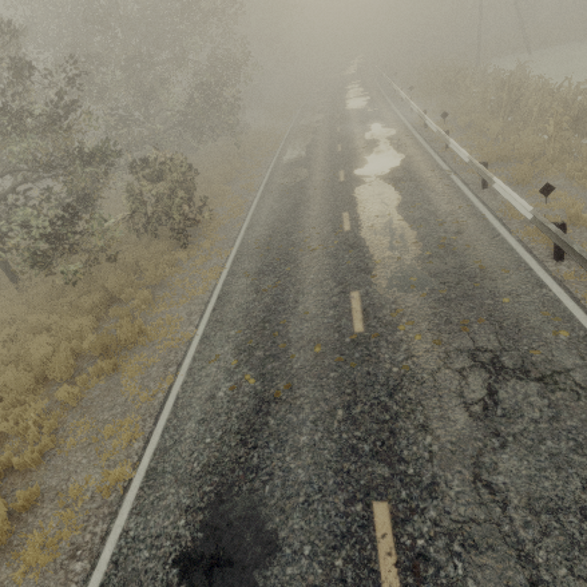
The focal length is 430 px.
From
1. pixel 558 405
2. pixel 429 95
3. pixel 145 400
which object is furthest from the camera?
pixel 429 95

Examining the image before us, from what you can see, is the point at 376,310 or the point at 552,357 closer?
the point at 552,357

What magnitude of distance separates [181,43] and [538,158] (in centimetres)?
2088

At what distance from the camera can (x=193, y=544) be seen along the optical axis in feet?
17.6

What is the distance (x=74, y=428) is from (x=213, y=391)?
294 centimetres

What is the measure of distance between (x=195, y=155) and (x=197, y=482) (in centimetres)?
2860

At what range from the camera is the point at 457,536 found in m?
4.93

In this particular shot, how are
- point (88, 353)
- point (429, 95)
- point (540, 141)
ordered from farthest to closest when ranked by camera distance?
point (429, 95), point (540, 141), point (88, 353)

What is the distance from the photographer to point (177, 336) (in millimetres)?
10253

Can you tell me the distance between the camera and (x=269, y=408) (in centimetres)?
717

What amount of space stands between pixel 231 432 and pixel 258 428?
454 mm

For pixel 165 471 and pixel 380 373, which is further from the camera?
pixel 380 373

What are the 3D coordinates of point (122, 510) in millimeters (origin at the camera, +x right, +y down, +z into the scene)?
(-2542, 3192, 6076)

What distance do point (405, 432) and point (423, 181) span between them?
1107 centimetres

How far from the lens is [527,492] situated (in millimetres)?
5259

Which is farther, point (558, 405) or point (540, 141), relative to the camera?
point (540, 141)

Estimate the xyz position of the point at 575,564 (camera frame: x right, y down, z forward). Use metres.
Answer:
(2.72, 2.66, 4.57)

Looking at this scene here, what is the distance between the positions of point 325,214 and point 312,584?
11.3 m

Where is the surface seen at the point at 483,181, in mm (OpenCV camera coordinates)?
(5674, -3432, 13783)

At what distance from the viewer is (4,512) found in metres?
6.29

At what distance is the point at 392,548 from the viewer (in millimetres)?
4915

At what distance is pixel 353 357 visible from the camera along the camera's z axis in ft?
25.7
